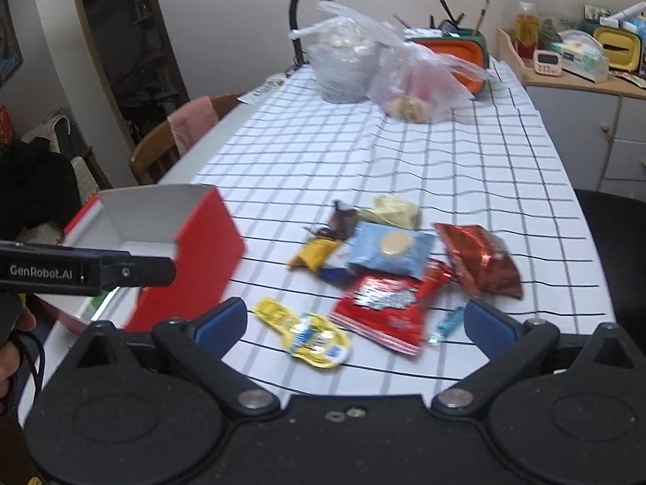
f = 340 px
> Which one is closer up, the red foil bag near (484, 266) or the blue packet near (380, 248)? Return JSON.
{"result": "red foil bag"}
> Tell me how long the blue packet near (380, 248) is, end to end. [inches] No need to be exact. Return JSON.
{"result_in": 3}
